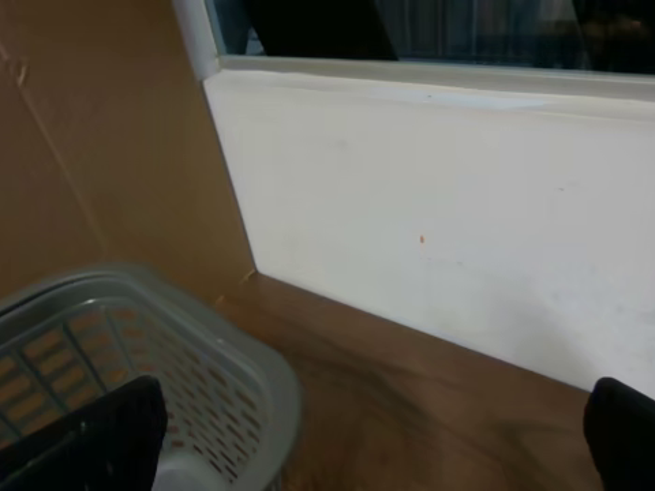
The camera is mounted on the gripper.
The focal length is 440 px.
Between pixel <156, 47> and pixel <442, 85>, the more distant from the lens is pixel <156, 47>.
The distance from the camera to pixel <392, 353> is sixty-four centimetres.
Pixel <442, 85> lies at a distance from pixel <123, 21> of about thirty-nine centimetres.
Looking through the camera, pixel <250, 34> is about sixty-three centimetres away.
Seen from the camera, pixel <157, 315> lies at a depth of thirty-eight centimetres.
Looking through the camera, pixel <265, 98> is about sixty-one centimetres away.
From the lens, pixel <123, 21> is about fifty-six centimetres away.
